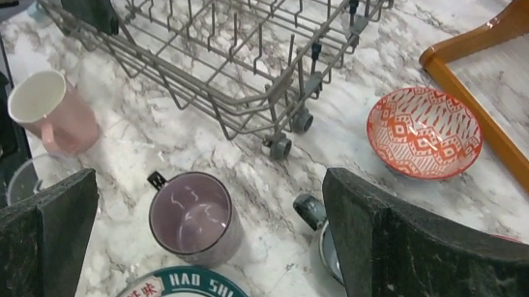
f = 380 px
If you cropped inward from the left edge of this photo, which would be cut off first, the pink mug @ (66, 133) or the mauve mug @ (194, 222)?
The pink mug.
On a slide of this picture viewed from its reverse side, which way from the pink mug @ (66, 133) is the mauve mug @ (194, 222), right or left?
Left.
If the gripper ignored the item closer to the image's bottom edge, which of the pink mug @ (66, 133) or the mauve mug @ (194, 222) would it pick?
The pink mug.
